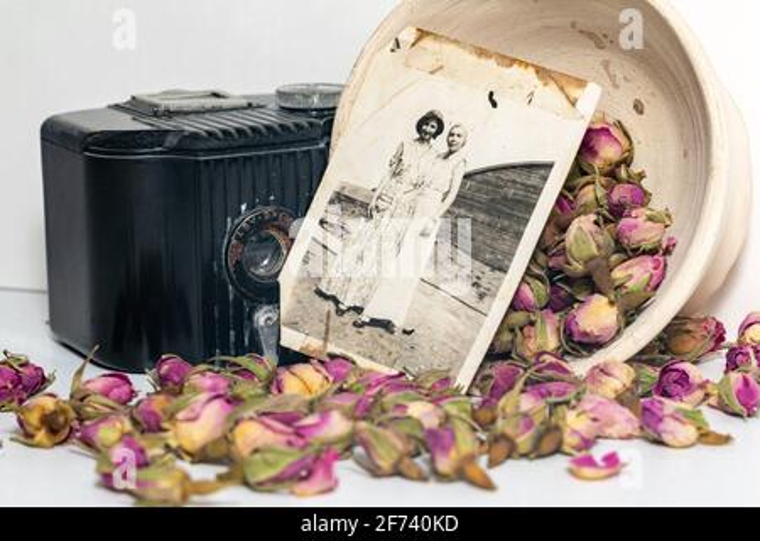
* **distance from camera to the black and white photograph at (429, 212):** 75.6 cm
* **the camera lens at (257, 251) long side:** 2.9 cm
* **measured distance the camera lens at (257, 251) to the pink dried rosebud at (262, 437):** 12.1 cm
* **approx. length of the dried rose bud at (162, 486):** 3.2 cm
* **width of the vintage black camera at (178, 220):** 9.2 cm
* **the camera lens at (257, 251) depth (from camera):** 76.8 cm
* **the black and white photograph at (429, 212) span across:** 6.8 cm
